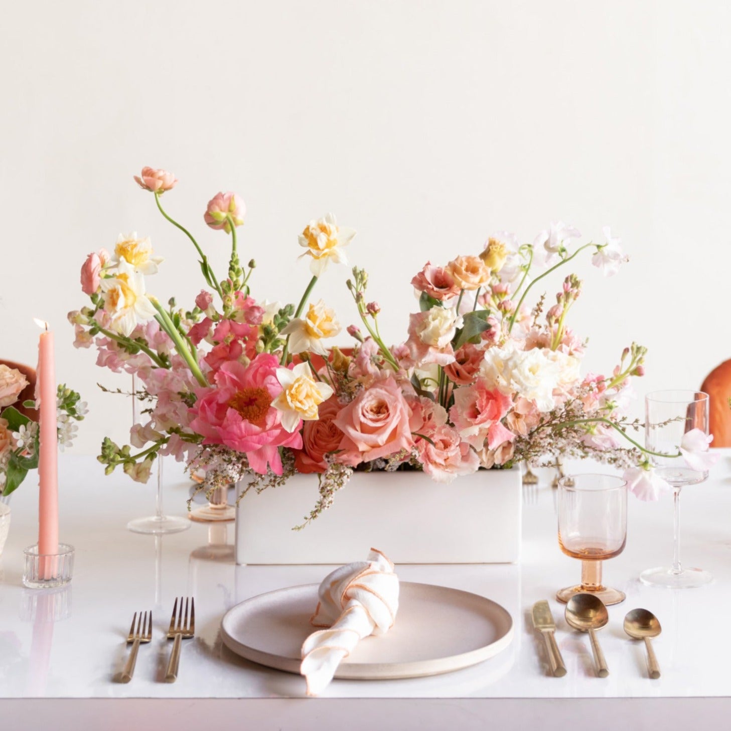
(1) Can u tell how long the white ceramic plate at pixel (383, 656) is
1) 0.89 metres 2) 0.49 metres 3) 0.28 metres
Solution: 3) 0.28 metres
(2) Quick check: width of the pink taper candle at pixel (46, 449)?
1) 0.02 metres 2) 0.03 metres
Solution: 1) 0.02 metres
(3) The pink taper candle at pixel (46, 449): how long?
1) 0.48 metres 2) 0.26 metres
Solution: 2) 0.26 metres
(4) how long is the clear wine glass at pixel (675, 469) actually, not in the image
1) 0.04 metres 2) 0.02 metres 3) 0.10 metres 4) 0.21 metres
Solution: 4) 0.21 metres
